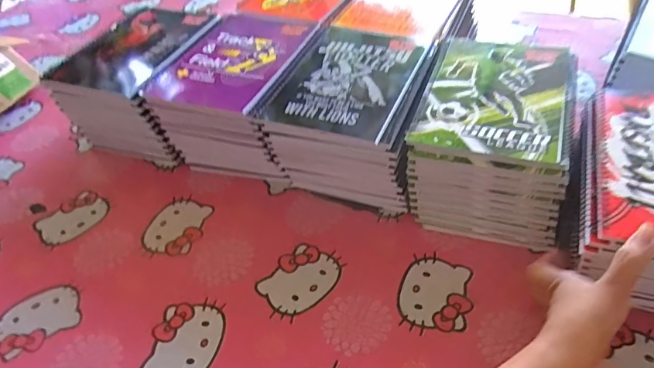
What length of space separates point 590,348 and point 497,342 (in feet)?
0.403

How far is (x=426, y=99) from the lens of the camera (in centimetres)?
49.6

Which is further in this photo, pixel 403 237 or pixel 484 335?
pixel 403 237

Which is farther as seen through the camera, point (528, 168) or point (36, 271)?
point (36, 271)

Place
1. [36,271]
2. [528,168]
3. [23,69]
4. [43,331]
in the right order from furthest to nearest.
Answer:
[23,69] > [36,271] > [43,331] > [528,168]

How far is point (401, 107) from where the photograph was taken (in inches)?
19.53

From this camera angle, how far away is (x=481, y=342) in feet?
1.367

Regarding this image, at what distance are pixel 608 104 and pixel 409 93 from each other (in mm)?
208

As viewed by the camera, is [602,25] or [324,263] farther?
[602,25]

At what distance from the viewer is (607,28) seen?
28.95 inches

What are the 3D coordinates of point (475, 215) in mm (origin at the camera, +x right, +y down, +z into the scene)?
(160, 34, 479)

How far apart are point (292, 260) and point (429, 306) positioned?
0.523 ft

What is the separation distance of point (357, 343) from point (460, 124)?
0.240 meters

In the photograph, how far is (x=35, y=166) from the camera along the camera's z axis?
740 millimetres

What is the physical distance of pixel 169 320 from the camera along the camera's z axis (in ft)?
1.648

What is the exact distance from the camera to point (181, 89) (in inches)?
24.03

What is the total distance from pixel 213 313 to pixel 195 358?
0.048 meters

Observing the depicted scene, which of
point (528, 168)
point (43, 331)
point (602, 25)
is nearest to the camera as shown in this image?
point (528, 168)

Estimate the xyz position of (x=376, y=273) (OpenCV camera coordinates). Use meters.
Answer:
(0.055, 0.096, 0.493)

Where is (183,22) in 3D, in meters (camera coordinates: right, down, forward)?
(-0.200, -0.229, 0.693)

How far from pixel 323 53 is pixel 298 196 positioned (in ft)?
0.605

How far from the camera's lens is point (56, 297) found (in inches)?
21.71

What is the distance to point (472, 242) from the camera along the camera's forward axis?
0.495 meters
